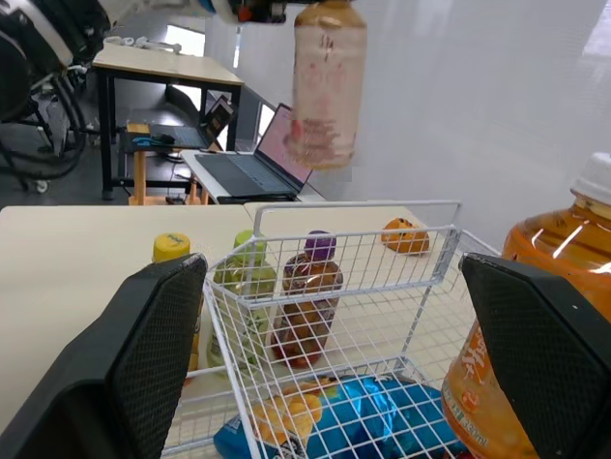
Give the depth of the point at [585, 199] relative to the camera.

About 15.0 centimetres

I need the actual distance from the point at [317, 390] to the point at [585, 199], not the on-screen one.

About 20.9 centimetres

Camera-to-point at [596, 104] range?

About 63.5 centimetres

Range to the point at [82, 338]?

About 6.1 centimetres

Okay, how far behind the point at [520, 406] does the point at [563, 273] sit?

About 6.9 centimetres

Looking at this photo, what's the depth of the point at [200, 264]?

About 9.7 centimetres

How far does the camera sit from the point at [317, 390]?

About 27.6 centimetres

